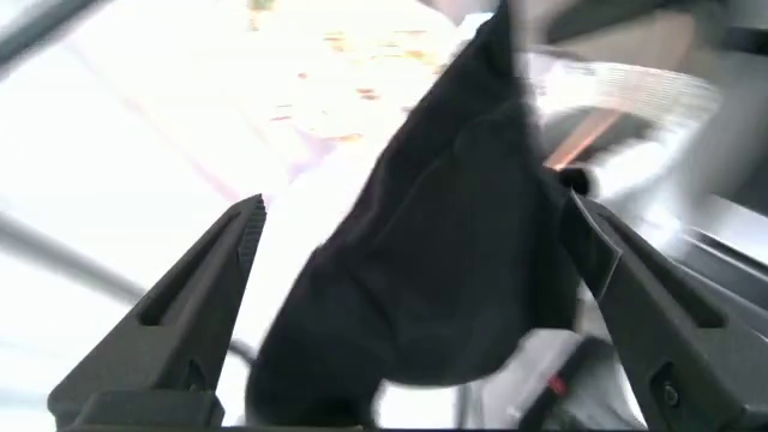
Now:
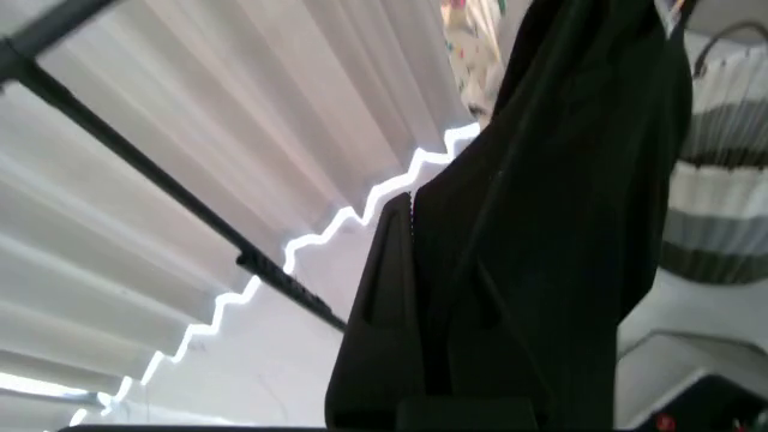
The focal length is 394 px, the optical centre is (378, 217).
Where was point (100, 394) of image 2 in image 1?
out of view
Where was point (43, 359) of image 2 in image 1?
out of view
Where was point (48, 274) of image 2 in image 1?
out of view
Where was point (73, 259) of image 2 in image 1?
out of view
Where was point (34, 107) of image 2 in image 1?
out of view
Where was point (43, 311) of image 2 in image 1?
out of view
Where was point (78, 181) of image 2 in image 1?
out of view
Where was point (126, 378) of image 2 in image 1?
out of view
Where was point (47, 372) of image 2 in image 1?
out of view
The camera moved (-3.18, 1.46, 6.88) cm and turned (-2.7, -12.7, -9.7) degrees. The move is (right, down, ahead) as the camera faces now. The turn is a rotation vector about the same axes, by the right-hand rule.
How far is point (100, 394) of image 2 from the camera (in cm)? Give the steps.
Same point in image 1: out of view, so can't triangulate
Depth by eye ≈ 157.0 cm
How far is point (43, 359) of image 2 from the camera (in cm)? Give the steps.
Same point in image 1: out of view, so can't triangulate
Depth by eye ≈ 135.2 cm
